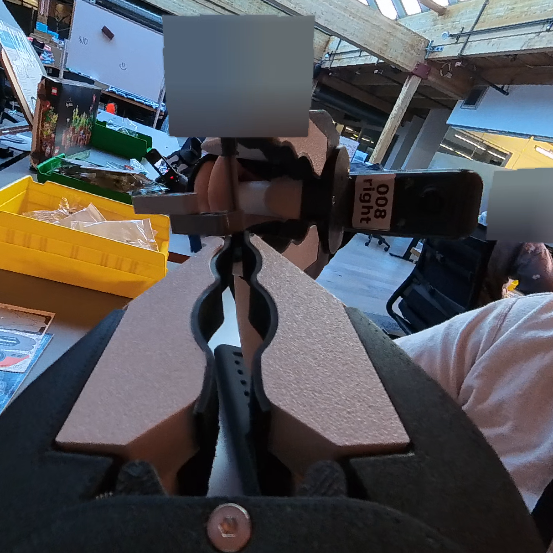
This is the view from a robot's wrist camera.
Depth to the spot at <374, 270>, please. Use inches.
Approximately 177.7in

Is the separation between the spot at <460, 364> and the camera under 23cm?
No

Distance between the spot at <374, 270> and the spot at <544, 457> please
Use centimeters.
Approximately 430.5cm

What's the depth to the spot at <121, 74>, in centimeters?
Approximately 343.4cm

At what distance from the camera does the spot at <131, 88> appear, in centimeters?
Approximately 351.4cm

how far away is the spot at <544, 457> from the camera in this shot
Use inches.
Approximately 12.4in

